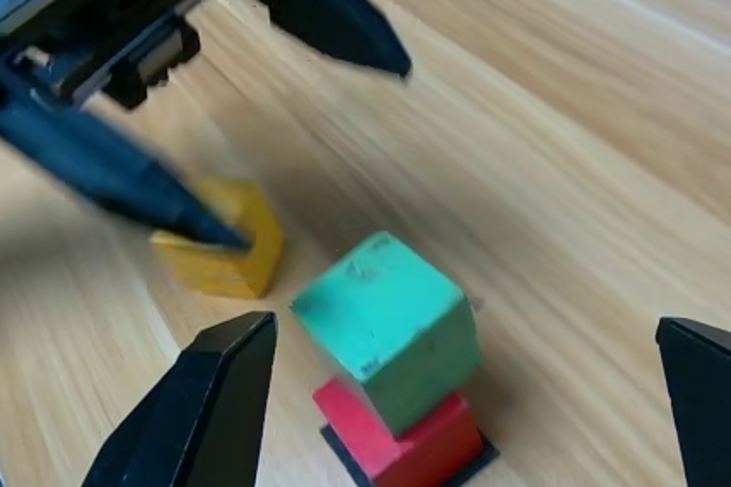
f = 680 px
- What distance separates the green block at (383,313) from the camera in inches? Just the number.
= 7.9
- The red block at (407,467) — depth in inches? Just the number.
= 8.8
- Looking at the picture, what's the actual width of the green block at (383,313) in inches? Just the number.
= 2.1
- What distance separates the yellow block at (212,270) from the camera in inches? Just the number.
= 11.8
